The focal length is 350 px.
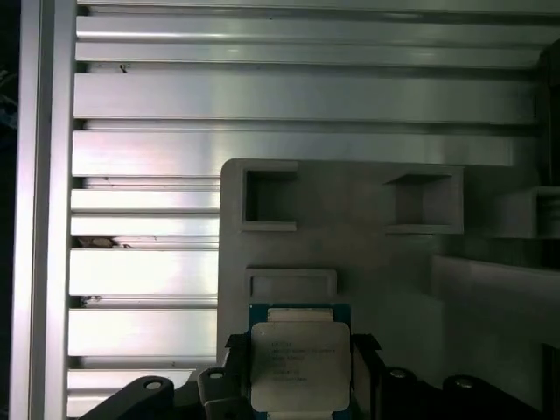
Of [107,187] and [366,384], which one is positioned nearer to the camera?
[366,384]

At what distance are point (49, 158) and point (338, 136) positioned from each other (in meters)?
0.196

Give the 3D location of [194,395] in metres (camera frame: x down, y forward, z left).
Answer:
(0.054, 0.104, 0.026)

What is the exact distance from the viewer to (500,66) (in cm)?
24.2

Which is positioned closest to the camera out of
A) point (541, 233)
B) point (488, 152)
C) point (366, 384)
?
point (366, 384)

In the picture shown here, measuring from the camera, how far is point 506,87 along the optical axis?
24.1cm

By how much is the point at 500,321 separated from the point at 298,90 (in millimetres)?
181

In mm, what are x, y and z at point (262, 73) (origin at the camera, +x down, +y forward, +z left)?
(-97, 238, 12)

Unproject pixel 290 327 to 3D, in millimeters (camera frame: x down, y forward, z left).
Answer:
(47, 142, -5)

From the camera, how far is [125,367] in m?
0.229

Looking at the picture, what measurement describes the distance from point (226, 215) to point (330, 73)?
121 millimetres

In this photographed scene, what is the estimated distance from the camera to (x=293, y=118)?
0.236 m

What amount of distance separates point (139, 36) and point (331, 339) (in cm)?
23.0

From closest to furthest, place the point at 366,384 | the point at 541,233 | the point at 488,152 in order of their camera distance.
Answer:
1. the point at 366,384
2. the point at 541,233
3. the point at 488,152

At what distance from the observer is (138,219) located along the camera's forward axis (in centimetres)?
23.2

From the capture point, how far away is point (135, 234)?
0.763 feet

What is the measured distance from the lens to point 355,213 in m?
0.229

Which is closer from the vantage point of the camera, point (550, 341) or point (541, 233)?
point (550, 341)

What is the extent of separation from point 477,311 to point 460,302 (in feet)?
0.052

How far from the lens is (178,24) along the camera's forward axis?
0.237m

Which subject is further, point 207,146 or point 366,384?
point 207,146

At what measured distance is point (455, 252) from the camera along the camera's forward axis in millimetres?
230

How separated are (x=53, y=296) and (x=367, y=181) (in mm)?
221
